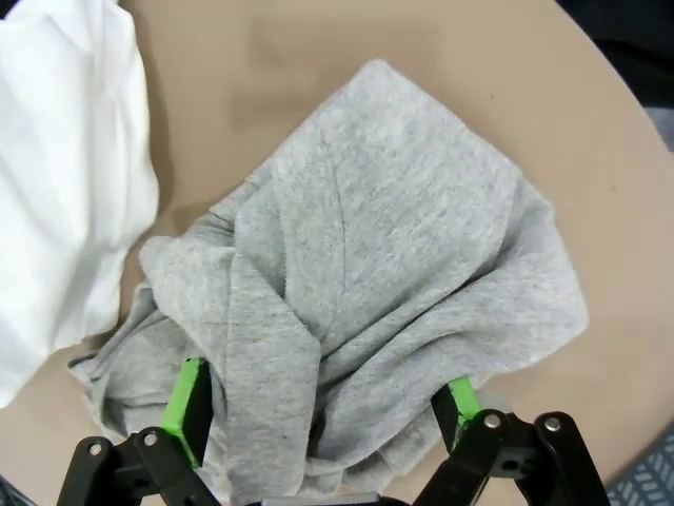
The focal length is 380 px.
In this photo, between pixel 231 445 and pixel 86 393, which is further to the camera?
pixel 86 393

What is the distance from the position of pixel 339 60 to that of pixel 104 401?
0.634 feet

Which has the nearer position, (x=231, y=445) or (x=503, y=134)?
(x=231, y=445)

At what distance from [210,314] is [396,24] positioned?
13.4 centimetres

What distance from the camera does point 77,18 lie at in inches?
3.68

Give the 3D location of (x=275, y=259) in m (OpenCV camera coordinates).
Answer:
(-0.021, -0.001, 0.126)

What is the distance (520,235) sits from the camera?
0.125 m

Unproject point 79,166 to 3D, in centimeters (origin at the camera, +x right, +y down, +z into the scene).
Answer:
(-8.5, -3.2, 10.4)

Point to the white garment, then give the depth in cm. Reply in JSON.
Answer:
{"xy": [63, 158], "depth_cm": 9.8}

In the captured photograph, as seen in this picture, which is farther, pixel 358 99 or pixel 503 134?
pixel 503 134

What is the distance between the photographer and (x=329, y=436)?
13.5cm

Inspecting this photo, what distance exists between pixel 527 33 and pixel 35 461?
18.40 inches

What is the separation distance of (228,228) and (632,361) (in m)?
0.245

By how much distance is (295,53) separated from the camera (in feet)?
0.459

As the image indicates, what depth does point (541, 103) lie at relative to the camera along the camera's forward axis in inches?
5.64

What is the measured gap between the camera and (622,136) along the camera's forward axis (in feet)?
0.476

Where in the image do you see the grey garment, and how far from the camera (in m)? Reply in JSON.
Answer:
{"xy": [390, 253], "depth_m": 0.120}

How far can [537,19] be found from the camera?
0.429 feet

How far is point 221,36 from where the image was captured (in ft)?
0.450
